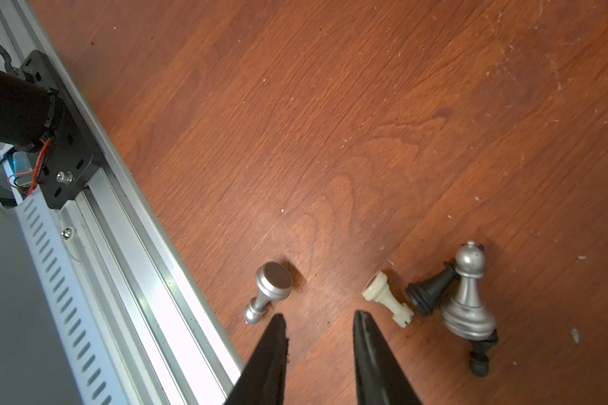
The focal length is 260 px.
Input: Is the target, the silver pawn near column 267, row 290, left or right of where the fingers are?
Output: Hmm, left.
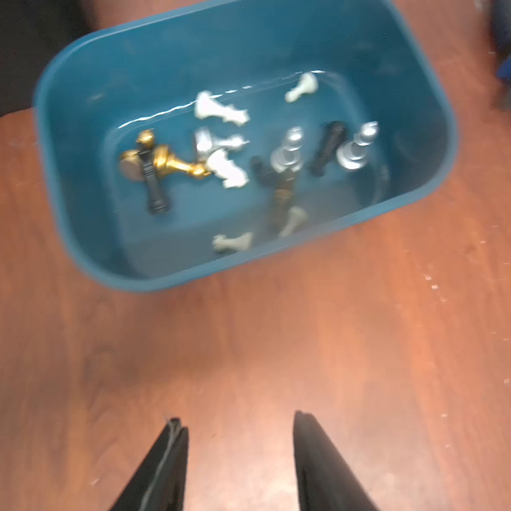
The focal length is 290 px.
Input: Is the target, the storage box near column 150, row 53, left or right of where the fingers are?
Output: Hmm, left.
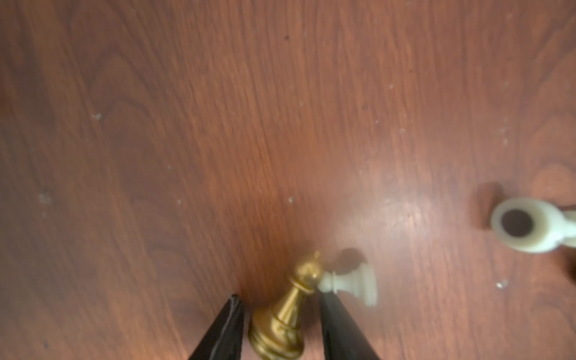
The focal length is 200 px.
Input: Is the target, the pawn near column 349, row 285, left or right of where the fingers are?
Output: Hmm, right.
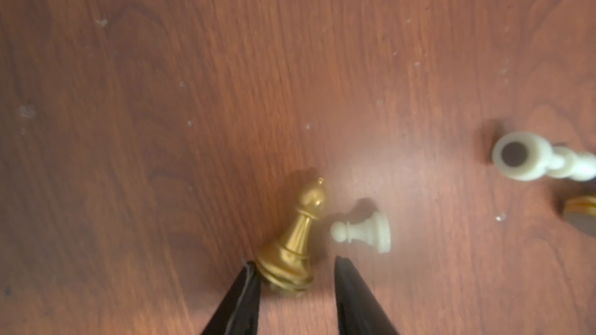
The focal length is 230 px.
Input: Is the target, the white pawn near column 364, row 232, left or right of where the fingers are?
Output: Hmm, right.
